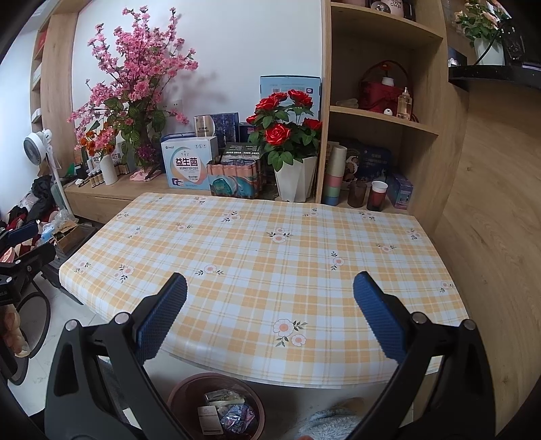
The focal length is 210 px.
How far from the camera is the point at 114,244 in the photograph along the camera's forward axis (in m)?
0.54

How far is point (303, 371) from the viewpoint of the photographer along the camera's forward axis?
28.2 centimetres

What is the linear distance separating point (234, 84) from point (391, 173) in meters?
0.89

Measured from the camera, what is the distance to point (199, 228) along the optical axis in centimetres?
62.3

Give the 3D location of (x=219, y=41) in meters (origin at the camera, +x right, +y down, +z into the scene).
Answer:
(-0.270, -0.916, 0.772)

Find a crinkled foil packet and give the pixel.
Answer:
(233, 418)

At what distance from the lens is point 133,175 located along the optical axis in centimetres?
111.4

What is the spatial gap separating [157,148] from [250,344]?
1.14 m

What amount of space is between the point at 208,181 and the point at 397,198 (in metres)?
0.83

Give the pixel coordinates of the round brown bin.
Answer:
(183,389)

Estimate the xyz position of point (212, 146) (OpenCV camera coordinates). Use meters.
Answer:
(-0.248, -0.300, 0.825)

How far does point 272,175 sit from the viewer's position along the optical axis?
3.228 feet

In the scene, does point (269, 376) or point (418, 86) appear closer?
point (269, 376)

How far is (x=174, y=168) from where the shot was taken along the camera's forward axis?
35.39 inches

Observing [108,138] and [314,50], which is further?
[314,50]

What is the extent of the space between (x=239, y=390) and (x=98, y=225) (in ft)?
4.74

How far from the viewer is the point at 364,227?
63.6 centimetres

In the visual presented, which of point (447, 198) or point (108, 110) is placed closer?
point (447, 198)

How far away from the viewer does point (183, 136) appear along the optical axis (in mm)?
1012
